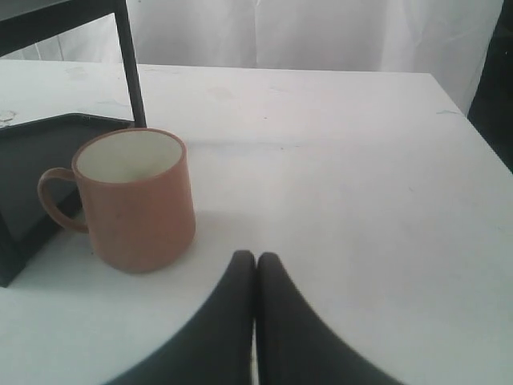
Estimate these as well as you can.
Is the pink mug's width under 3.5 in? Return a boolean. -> false
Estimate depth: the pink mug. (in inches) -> 11.0
